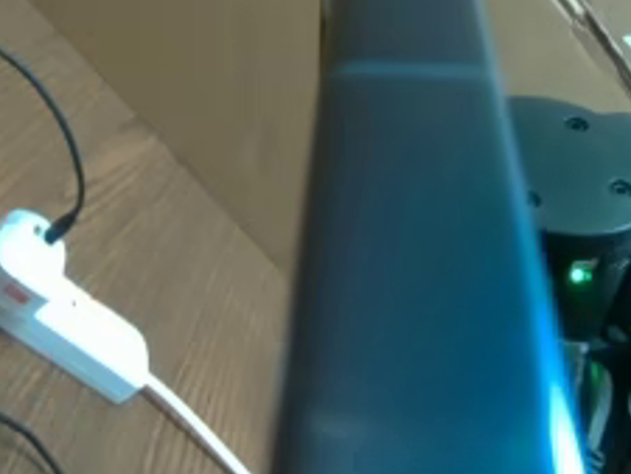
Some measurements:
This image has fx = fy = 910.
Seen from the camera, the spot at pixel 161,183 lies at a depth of 37.5 inches.
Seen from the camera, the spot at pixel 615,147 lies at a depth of 9.5 inches.
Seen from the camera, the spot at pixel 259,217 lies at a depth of 41.5 inches.
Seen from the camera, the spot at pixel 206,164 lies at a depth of 40.7 inches.
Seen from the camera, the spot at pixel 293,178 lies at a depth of 40.7 inches.
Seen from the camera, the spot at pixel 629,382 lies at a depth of 11.1 inches.
